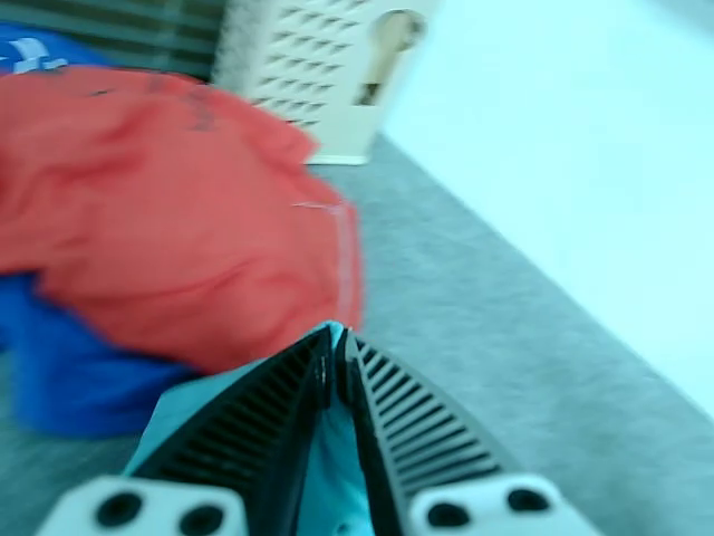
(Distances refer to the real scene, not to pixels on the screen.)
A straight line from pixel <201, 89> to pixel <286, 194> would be 9cm long.
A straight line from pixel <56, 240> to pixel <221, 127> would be 13cm long.
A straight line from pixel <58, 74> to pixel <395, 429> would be 27cm long.
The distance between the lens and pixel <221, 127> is 31cm.
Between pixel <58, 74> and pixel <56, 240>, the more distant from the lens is pixel <58, 74>.
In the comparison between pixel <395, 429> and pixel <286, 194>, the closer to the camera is pixel <395, 429>.
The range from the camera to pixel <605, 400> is 37cm.
